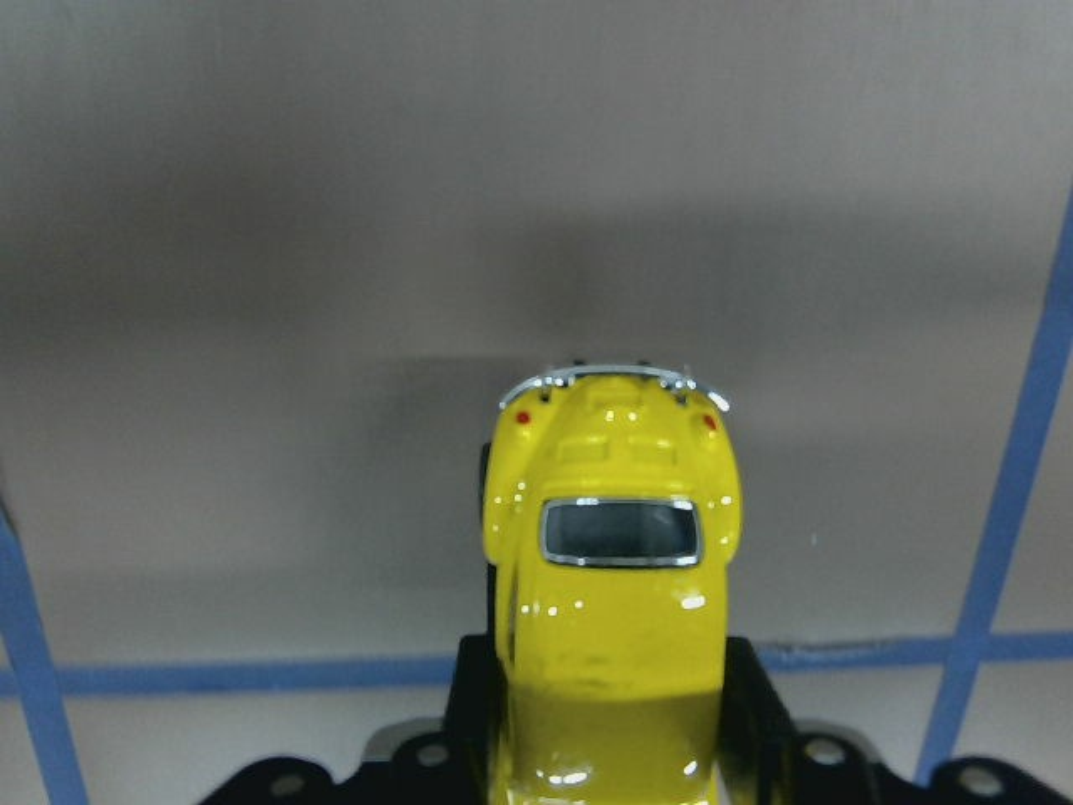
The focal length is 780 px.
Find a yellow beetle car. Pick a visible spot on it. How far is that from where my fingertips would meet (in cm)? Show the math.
Where the fingertips would meet: at (601, 683), depth ≈ 16.0 cm
Yellow beetle car: at (612, 520), depth ≈ 13.1 cm
Ahead = object depth - fingertip depth = 13.1 - 16.0 = -2.9 cm
Right of the fingertips ≈ 0.0 cm
Down from the fingertips ≈ -3.8 cm
Straight-line distance = √(ahead² + right² + down²) = √((-2.9)² + 0.0² + (-3.8)²) = 4.8 cm
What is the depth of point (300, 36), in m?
0.146
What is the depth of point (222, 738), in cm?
21.1
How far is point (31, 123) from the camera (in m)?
0.148
